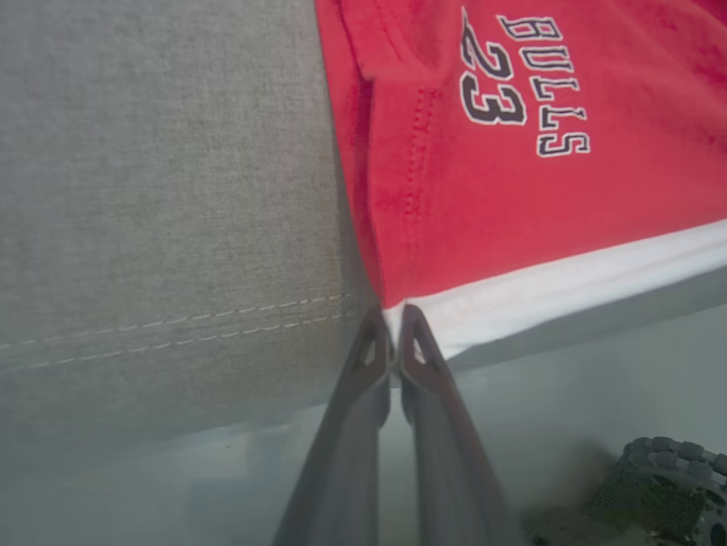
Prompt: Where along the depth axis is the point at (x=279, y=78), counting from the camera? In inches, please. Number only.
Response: 5.1

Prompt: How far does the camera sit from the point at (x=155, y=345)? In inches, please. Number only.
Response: 4.5

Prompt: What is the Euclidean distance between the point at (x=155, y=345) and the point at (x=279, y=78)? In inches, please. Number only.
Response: 3.7

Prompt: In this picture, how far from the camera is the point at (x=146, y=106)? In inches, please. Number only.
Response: 4.7

